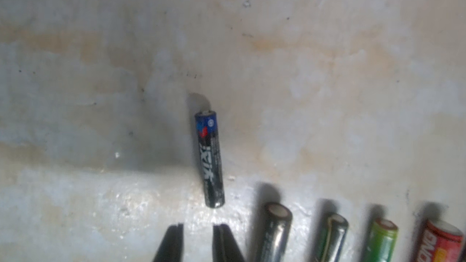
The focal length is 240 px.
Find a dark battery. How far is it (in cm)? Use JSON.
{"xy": [207, 123], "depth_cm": 10.9}
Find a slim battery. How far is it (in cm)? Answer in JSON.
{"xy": [335, 225], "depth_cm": 11.9}
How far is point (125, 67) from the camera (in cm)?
11.0
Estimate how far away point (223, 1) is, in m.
0.108
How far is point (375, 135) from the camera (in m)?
0.122
